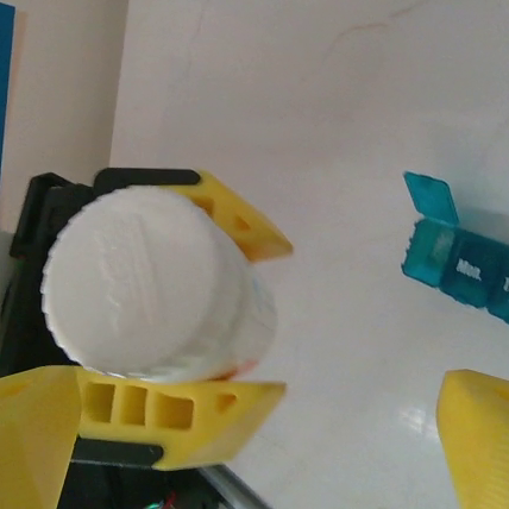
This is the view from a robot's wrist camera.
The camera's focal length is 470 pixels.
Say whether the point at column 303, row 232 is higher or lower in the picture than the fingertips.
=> Higher.
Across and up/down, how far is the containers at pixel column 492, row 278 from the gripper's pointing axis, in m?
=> Right 0.130 m, then down 0.070 m.
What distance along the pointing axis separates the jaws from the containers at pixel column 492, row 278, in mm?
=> 148 mm.
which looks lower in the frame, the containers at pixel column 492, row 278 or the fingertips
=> The fingertips.
